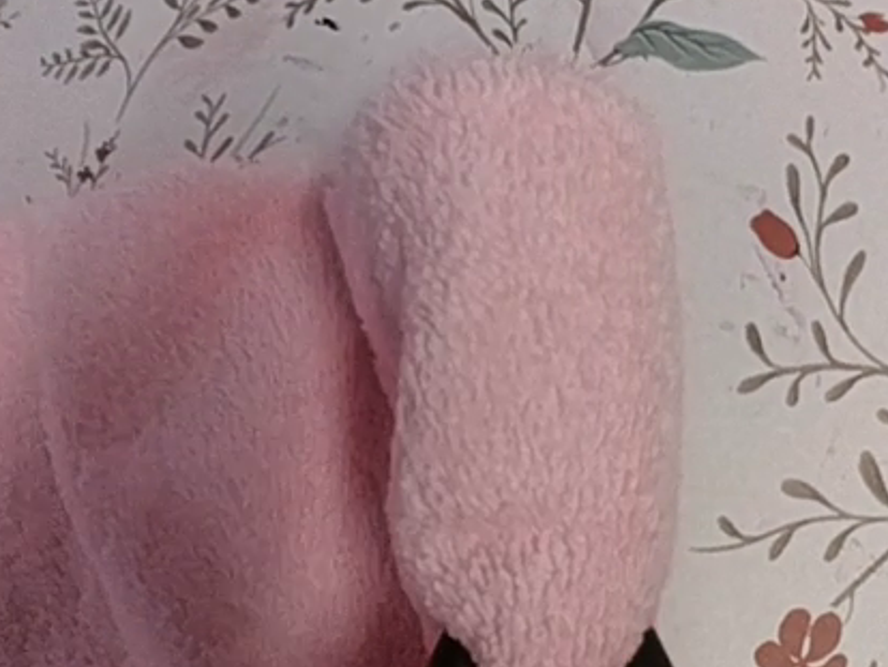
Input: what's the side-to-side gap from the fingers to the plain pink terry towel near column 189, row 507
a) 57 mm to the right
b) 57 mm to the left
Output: b
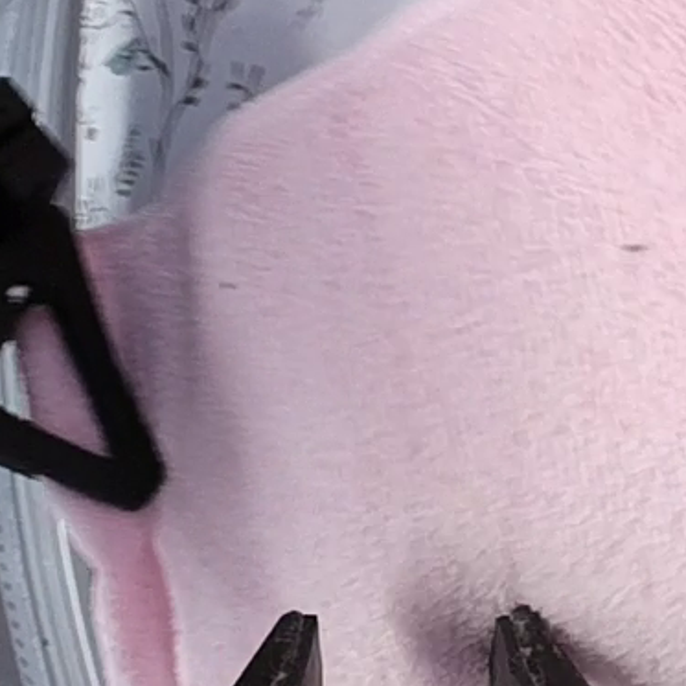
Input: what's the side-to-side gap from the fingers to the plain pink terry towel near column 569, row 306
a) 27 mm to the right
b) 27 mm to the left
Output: a
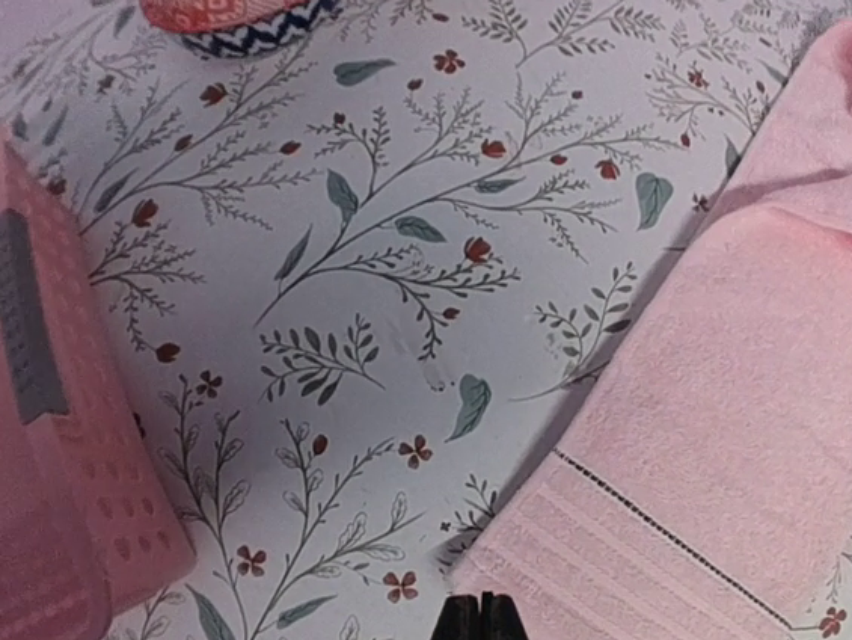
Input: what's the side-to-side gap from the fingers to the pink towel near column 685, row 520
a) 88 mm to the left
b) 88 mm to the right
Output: b
